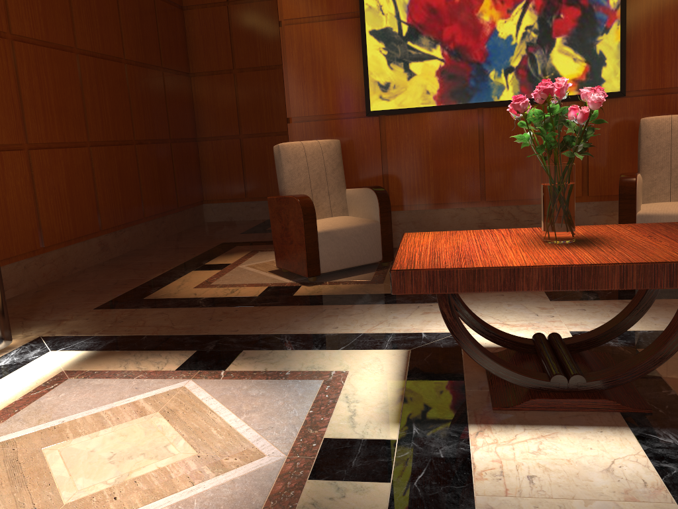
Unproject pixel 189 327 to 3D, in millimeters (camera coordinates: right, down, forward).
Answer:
(-826, 531, 3246)

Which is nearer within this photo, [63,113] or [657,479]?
[657,479]

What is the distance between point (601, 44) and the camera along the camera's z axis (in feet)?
14.6

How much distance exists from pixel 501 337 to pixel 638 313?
0.53 meters

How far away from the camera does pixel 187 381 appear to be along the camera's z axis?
249cm

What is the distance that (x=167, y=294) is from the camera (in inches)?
158

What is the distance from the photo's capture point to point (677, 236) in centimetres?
214

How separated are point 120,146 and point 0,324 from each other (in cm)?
293

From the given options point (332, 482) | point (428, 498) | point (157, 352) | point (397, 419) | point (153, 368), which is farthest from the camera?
point (157, 352)

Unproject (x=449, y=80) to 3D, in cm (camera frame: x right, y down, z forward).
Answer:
(88, -120, 467)

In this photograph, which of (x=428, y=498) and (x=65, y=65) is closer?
(x=428, y=498)

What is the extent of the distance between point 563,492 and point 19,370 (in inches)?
95.1

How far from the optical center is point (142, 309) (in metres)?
3.67

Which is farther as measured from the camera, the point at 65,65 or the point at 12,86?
the point at 65,65

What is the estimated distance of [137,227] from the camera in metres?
6.02

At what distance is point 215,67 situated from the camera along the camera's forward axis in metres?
7.28

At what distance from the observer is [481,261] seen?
1960 mm

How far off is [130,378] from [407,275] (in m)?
1.40

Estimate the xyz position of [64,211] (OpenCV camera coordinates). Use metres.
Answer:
(-2.25, -0.16, 4.82)

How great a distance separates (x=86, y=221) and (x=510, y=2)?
3.94 m

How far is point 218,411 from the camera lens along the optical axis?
86.1 inches

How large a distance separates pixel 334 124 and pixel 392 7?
1.04 metres

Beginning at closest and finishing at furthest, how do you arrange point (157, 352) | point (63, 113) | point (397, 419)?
point (397, 419) → point (157, 352) → point (63, 113)
